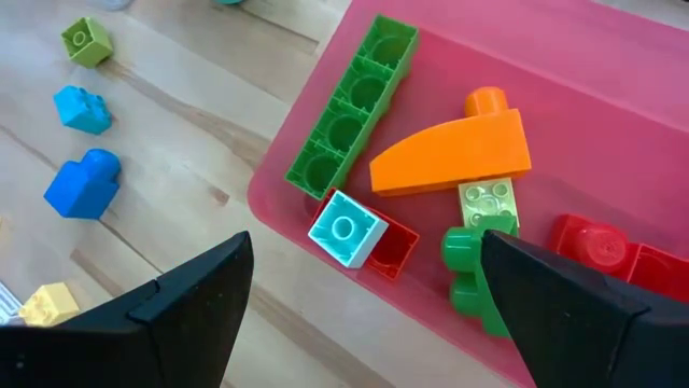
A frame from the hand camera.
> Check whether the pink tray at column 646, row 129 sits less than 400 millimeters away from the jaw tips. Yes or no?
Yes
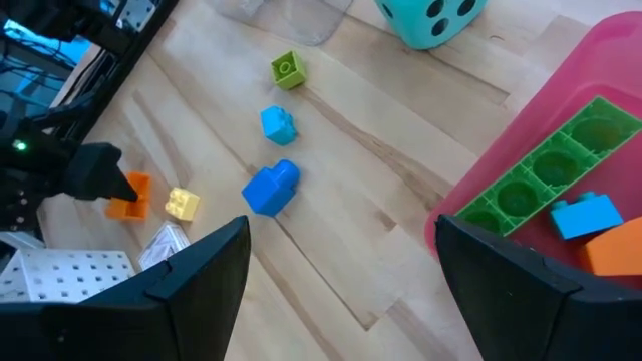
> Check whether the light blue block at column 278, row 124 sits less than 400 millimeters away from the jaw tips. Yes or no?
Yes
